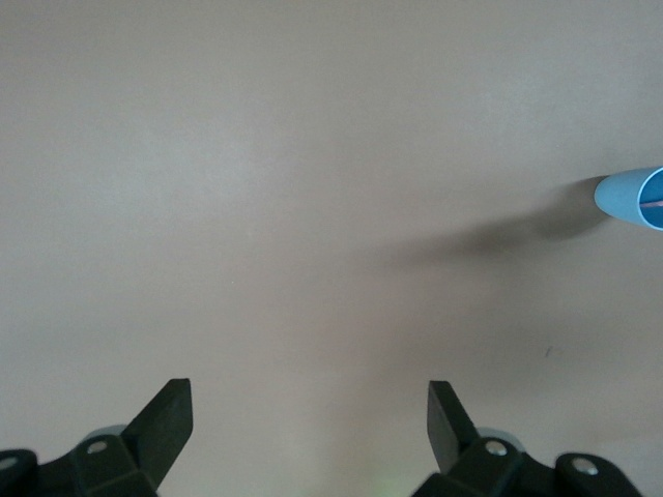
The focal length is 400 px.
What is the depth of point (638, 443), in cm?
64.8
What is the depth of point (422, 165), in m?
0.570
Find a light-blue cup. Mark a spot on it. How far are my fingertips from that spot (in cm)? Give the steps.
Where the fingertips would meet: pixel (309, 404), depth ≈ 16.4 cm
Light-blue cup: pixel (629, 196), depth ≈ 49.7 cm
Ahead = object depth - fingertip depth = 49.7 - 16.4 = 33.3 cm
Right of the fingertips ≈ 37.9 cm
Down from the fingertips ≈ -13.3 cm
Straight-line distance = √(ahead² + right² + down²) = √(33.3² + 37.9² + (-13.3)²) = 52.2 cm
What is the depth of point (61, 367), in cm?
63.4
